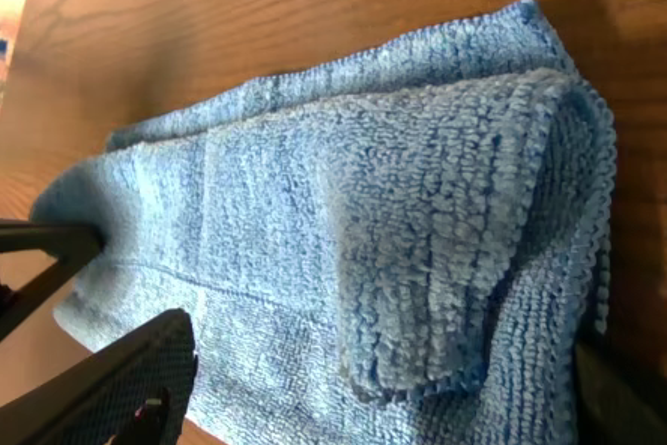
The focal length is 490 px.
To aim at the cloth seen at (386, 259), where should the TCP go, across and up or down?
Right by 0.1 in and up by 0.5 in

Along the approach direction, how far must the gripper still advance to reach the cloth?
0.5 in

